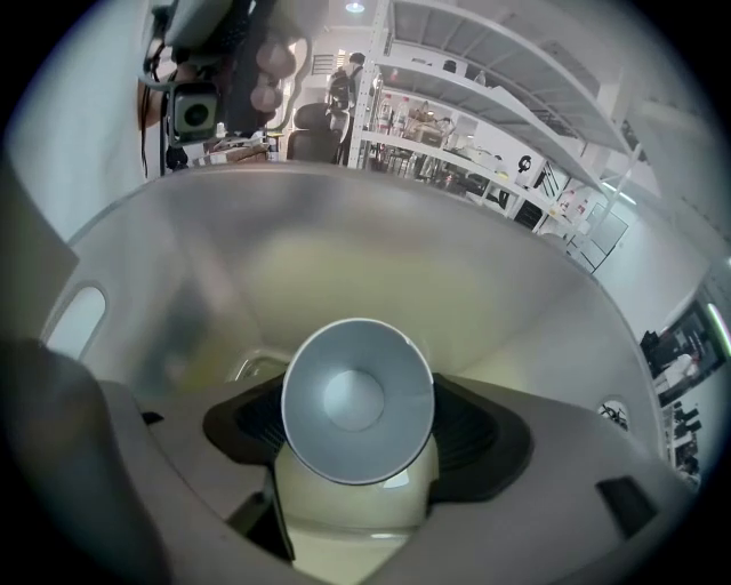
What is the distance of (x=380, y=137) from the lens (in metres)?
0.751

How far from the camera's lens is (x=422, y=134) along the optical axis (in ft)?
2.378
